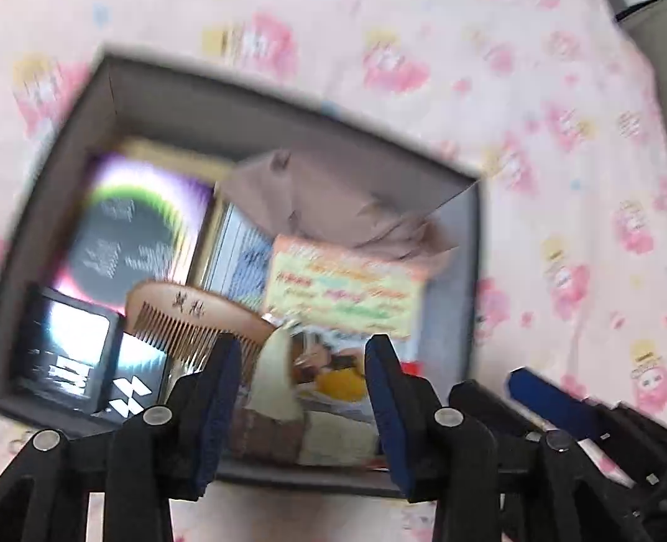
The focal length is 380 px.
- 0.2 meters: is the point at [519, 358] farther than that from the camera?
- Yes.
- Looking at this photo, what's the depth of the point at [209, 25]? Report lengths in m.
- 0.343 meters.
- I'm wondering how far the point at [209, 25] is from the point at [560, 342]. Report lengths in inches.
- 21.5 inches.
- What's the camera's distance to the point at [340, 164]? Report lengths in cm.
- 29.9 centimeters.
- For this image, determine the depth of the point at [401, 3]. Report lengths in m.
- 0.460 meters.
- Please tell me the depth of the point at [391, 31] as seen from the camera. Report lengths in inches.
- 17.3 inches.
